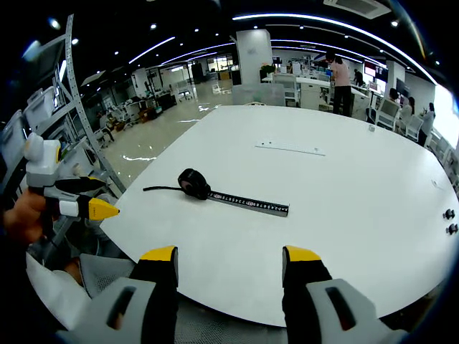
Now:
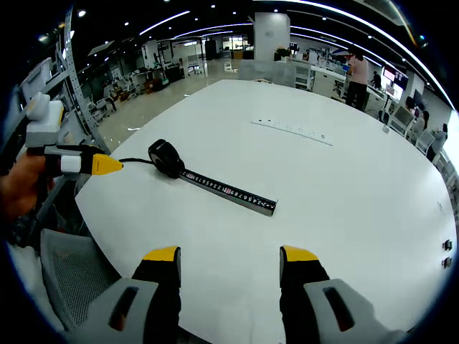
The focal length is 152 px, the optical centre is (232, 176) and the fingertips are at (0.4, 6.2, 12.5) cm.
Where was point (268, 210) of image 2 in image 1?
[283, 213]
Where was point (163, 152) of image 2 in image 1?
[194, 179]
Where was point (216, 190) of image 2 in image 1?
[241, 204]
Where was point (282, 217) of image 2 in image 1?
[296, 217]
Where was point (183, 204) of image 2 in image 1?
[213, 219]
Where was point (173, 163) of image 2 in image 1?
[202, 187]
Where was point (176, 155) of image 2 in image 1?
[204, 181]
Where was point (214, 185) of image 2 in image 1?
[239, 201]
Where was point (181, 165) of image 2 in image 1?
[208, 188]
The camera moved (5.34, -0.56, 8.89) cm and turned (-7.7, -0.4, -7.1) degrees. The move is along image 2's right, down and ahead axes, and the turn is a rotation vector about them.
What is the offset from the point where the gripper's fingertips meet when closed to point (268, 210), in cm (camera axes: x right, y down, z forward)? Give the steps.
In image 1: (283, 213)
Lens distortion: too large to triangulate
Depth by eye ≈ 26.9 cm
Right of the camera ≈ 6.5 cm
Down from the camera ≈ 6.3 cm
Offset = (right, down, depth) - fingertips = (6.5, 6.3, 26.9) - (0.4, 6.2, 12.5) = (6.1, 0.1, 14.4) cm
If I closed now, would that point be between the fingertips? no
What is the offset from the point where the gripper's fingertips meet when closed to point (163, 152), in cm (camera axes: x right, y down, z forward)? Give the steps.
In image 1: (194, 179)
Lens distortion: too large to triangulate
Depth by eye ≈ 30.9 cm
Right of the camera ≈ -15.2 cm
Down from the camera ≈ -5.4 cm
Offset = (right, down, depth) - fingertips = (-15.2, -5.4, 30.9) - (0.4, 6.2, 12.5) = (-15.6, -11.6, 18.4) cm
If I closed now, would that point be between the fingertips? no
